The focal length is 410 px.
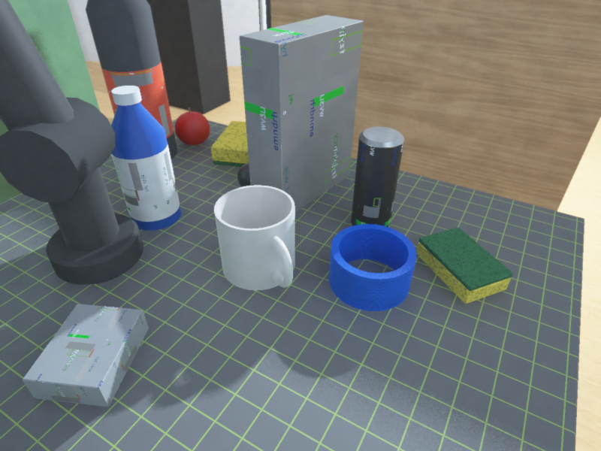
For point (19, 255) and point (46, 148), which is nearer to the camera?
point (46, 148)

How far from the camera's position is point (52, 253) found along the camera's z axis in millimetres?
464

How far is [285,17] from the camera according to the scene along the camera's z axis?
3.403 ft

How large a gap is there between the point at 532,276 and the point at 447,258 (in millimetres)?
110

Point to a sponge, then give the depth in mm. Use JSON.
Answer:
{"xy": [463, 264], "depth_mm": 466}

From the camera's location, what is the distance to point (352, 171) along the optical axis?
0.690 m

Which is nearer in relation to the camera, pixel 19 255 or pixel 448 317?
pixel 448 317

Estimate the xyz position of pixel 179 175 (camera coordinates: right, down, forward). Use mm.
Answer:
(-198, -82, 675)

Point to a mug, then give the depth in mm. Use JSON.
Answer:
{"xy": [256, 246], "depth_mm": 431}

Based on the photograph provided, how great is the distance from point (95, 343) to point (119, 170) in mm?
223

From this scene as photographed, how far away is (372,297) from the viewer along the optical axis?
0.432 meters

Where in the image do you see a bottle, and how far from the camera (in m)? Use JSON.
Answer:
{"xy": [143, 163], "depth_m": 0.499}

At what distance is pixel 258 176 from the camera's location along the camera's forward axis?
564mm

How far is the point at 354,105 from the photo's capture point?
604mm

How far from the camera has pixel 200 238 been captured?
543 millimetres

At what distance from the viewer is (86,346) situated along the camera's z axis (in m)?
0.371

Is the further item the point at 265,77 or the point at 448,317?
the point at 265,77

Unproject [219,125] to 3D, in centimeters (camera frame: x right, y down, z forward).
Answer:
(-16.4, -20.3, 83.8)

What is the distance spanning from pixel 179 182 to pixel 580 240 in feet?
1.904

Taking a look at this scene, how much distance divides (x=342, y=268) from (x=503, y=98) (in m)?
0.676
